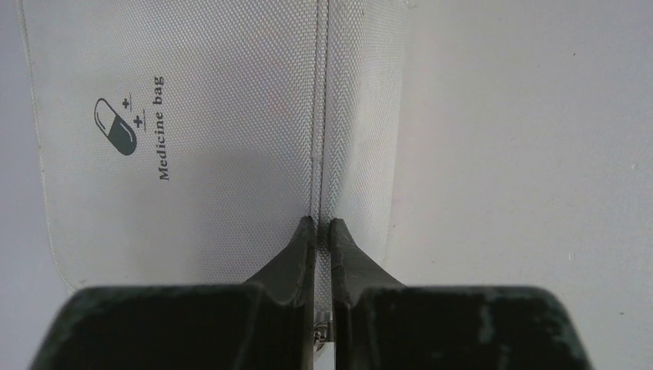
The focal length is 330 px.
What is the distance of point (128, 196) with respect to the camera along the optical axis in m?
0.181

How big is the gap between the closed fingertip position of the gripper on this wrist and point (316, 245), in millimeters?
41

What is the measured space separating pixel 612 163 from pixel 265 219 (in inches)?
6.73

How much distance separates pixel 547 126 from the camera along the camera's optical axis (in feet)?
0.560

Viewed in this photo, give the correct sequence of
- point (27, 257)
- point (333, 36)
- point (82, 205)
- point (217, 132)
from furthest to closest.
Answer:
point (27, 257) > point (82, 205) > point (217, 132) > point (333, 36)

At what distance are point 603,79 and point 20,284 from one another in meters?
0.579

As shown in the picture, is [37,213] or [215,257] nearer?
[215,257]

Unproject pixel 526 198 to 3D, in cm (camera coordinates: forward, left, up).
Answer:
(18.0, -10.7, -0.6)

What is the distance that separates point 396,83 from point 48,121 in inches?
8.00

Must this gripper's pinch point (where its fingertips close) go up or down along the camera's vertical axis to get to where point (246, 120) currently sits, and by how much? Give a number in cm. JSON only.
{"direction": "up", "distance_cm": 4.8}

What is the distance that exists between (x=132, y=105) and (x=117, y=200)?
0.179 ft

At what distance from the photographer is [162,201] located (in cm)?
17.4

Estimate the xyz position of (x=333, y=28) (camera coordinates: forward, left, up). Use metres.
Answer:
(0.134, -0.002, 0.064)

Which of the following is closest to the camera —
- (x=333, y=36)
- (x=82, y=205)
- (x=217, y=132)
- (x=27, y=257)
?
(x=333, y=36)

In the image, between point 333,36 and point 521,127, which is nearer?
point 333,36

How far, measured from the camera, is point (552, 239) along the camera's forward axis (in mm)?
177

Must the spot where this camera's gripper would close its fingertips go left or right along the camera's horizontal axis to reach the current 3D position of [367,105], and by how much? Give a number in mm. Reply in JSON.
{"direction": "right", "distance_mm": 20}

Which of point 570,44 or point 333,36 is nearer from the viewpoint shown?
point 333,36

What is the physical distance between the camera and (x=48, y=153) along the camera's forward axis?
7.76 inches

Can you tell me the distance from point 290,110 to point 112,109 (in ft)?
0.334

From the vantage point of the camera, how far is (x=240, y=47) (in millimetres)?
145

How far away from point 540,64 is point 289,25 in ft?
0.421

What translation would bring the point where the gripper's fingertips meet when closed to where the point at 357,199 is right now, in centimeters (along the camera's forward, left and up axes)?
(1.2, -1.6, 1.2)

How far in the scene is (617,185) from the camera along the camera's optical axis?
16.1 centimetres

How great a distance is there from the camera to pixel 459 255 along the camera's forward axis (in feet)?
0.658

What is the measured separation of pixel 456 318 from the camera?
32mm

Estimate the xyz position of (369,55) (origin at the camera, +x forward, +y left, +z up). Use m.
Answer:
(0.147, -0.018, 0.058)
